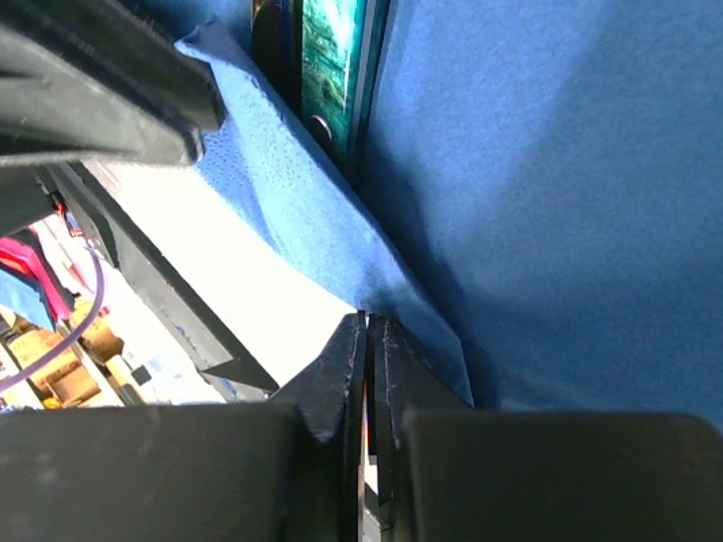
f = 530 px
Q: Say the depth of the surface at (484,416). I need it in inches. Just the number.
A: 1.3
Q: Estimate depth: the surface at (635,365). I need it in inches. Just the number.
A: 3.5
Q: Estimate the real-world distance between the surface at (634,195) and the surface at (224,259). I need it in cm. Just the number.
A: 19.5
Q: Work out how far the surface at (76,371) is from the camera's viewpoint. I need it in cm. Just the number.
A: 375.9
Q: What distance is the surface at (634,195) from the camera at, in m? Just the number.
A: 0.073
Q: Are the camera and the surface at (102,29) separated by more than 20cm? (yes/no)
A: No
